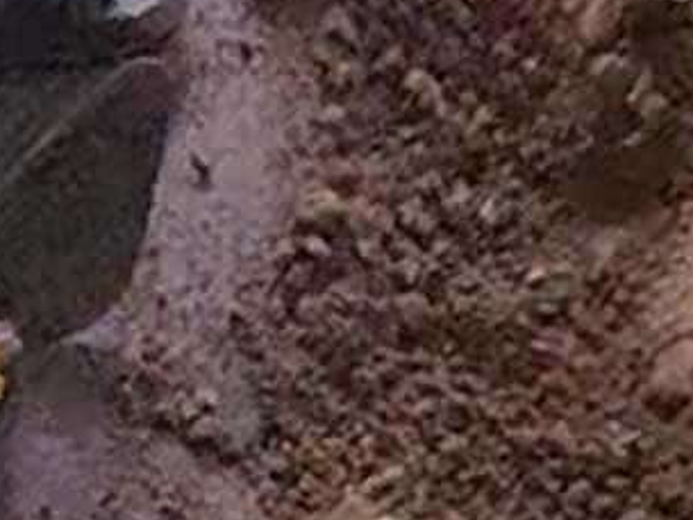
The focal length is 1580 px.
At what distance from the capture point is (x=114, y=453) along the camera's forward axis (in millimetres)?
708

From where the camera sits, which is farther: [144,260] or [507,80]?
[507,80]

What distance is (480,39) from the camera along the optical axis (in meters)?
0.837

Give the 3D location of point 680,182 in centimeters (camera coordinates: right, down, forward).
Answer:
(16.8, -3.9, 80.6)

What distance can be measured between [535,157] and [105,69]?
0.224 m

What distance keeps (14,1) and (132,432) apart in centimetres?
22.1

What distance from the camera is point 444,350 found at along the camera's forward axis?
76.3 cm

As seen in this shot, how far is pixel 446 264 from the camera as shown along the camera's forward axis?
78.6 centimetres

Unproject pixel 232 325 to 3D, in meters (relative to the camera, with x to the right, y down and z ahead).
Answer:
(-0.054, 0.031, 0.742)

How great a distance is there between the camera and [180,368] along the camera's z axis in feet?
2.400

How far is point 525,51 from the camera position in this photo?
835mm

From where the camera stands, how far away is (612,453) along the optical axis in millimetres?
741

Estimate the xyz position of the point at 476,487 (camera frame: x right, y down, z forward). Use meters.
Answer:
(0.060, 0.106, 0.737)

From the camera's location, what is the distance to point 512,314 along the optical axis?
2.548 feet

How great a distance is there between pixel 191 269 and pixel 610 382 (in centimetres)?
20.7

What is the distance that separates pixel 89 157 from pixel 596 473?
0.931 ft

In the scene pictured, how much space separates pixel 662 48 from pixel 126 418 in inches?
13.43

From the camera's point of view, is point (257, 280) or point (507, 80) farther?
point (507, 80)

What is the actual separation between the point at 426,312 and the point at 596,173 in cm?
12.1

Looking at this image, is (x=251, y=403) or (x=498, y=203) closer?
(x=251, y=403)

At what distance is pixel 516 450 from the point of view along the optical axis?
744 mm
